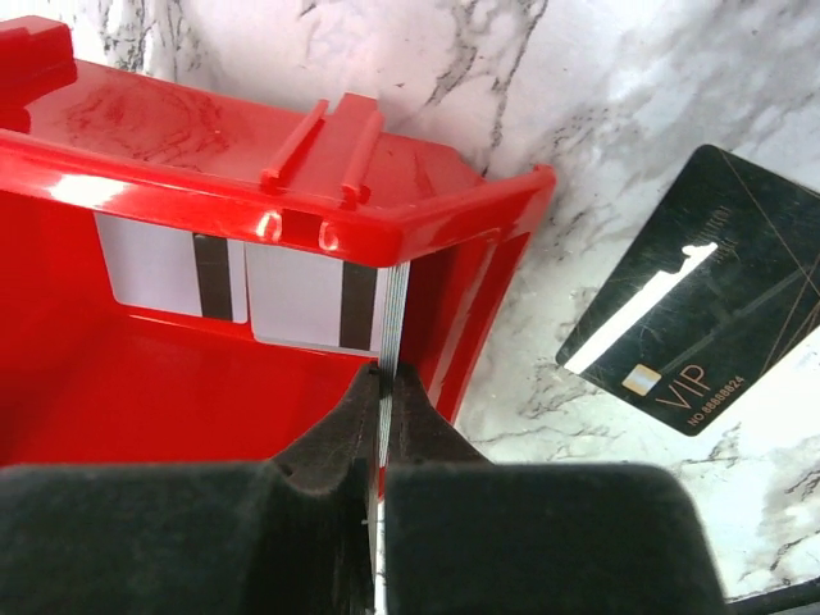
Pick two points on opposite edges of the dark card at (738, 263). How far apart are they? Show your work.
Actual size ≈ 8.5 cm
Edge pixels: (639, 409), (793, 184)
Size in the image = √((793 - 639)² + (409 - 184)²) = 273 px
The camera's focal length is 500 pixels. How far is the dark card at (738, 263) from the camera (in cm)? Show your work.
Depth = focal length × actual size / size in the image = 500 × 8.5 / 273 = 15.6 cm
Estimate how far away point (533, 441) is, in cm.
20.6
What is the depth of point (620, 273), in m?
0.155
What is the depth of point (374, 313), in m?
0.180
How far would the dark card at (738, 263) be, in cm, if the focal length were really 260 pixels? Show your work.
Depth = focal length × actual size / size in the image = 260 × 8.5 / 273 = 8.1 cm
